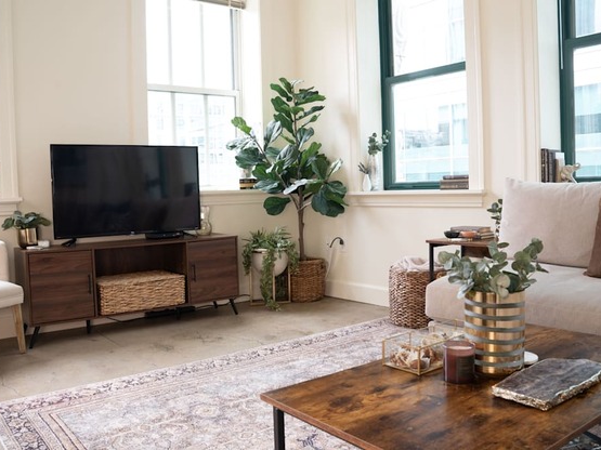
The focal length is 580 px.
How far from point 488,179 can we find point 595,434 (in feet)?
6.91

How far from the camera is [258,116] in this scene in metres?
5.12

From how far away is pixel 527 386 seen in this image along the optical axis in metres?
1.48

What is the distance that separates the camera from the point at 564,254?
3.01 meters

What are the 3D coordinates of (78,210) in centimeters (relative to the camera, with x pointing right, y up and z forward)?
(-152, 10, 391)

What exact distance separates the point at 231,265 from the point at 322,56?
2.04m

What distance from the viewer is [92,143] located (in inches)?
166

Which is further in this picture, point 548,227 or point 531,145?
point 531,145

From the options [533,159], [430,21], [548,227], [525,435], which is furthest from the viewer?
[430,21]

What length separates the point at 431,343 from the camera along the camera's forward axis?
1.78m

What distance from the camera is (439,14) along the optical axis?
14.8 ft

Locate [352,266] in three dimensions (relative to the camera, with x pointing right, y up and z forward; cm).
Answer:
(44, -35, 493)

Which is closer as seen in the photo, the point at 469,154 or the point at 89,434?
the point at 89,434

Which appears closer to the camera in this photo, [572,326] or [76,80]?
[572,326]

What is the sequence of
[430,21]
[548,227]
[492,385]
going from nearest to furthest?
[492,385], [548,227], [430,21]

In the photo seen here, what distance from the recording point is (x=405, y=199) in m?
4.45

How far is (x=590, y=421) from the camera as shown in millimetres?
1334

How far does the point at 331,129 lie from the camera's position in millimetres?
5037

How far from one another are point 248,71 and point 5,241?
2.53 metres

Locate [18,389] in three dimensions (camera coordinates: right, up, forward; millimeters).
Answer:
(-1403, -823, 2842)

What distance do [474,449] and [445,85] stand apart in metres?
3.68

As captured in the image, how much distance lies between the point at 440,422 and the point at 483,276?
0.47m

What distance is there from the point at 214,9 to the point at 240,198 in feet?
5.62
